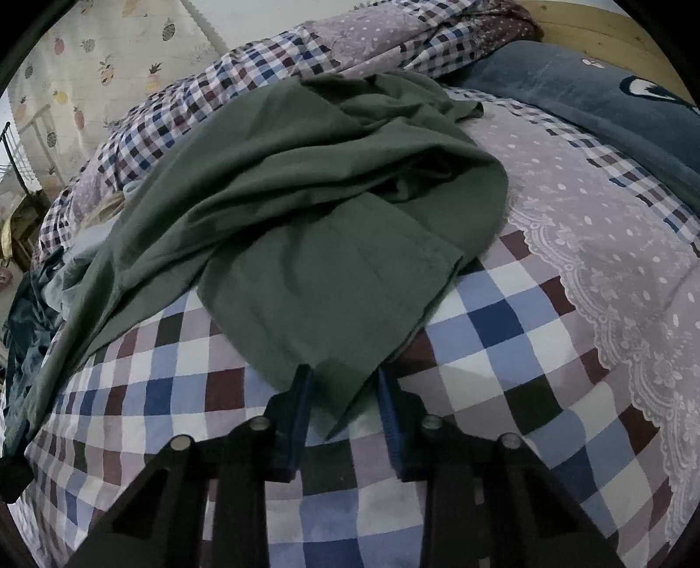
> Please tell me the depth of the point at (x=246, y=257) as seen from the camera. Tell me briefly.
Approximately 17.8 centimeters.
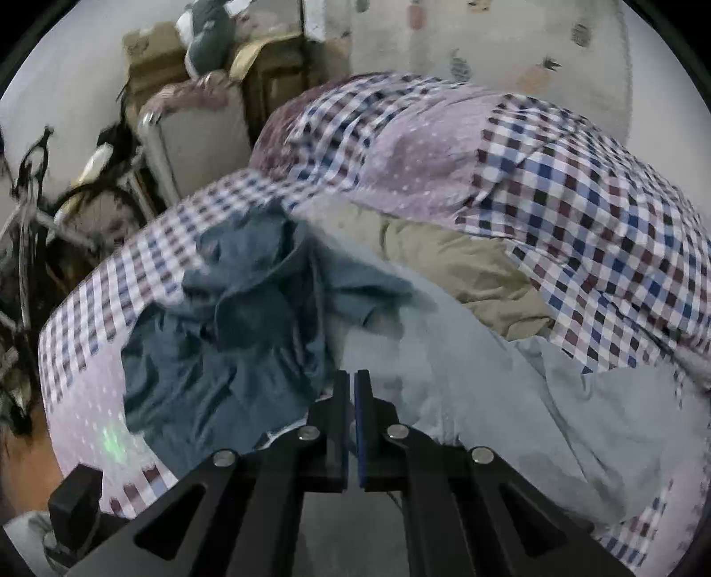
> Please tell me the depth of the point at (x=323, y=496) as seen from the camera. Tell me briefly.
Approximately 19.5 centimeters.
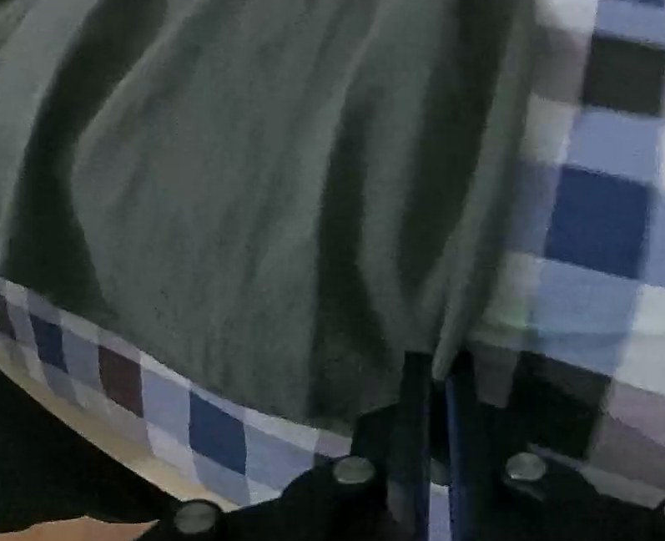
> Please tell me the depth of the point at (x=580, y=163) as seen from the camera. Tell me briefly.
Approximately 11.4 centimeters.
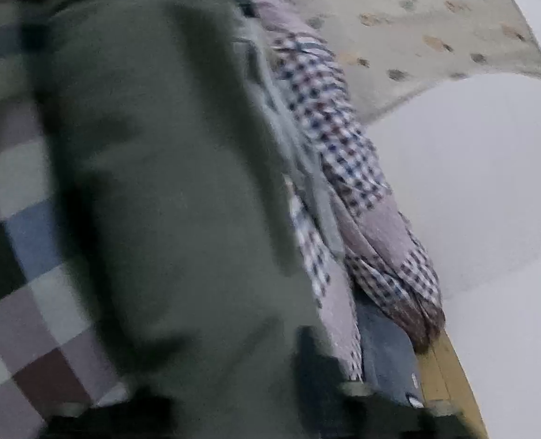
> Please tell me the depth of the point at (x=392, y=362) as seen from the camera. Tell me briefly.
Approximately 75.7 centimeters.
